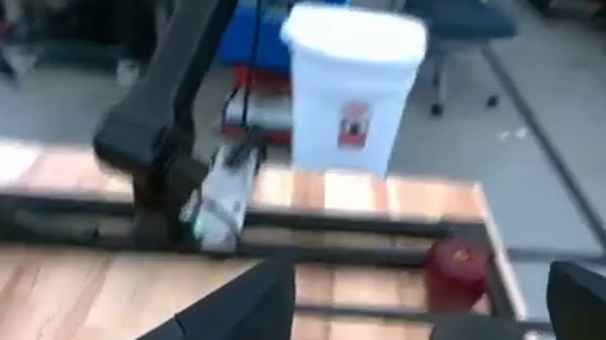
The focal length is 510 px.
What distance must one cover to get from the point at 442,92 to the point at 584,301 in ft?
8.523

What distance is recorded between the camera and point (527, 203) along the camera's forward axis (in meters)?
1.945

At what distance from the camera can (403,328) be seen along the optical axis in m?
0.507

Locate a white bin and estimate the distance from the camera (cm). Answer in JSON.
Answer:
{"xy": [350, 88], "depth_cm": 157.3}

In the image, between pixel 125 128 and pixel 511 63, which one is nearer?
pixel 125 128

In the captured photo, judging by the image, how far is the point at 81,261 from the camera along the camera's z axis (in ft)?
1.846

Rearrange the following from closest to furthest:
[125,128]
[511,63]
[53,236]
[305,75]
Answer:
[125,128] → [53,236] → [305,75] → [511,63]

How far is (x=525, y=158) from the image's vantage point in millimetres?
2239

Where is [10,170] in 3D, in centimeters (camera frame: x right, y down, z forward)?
(-35.7, 0.2, 68.1)

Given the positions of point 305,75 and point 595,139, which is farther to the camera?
point 595,139

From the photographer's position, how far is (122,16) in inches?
99.30

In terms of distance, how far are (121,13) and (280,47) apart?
0.922 m

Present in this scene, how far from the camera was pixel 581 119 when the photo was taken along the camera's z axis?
259.5 cm

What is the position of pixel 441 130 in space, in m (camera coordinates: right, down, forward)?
(0.671, -0.193, 2.385)

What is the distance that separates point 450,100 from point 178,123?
2372 millimetres

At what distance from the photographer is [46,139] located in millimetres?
2110

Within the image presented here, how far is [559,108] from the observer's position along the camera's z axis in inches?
106.31

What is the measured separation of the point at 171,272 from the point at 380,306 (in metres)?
0.225
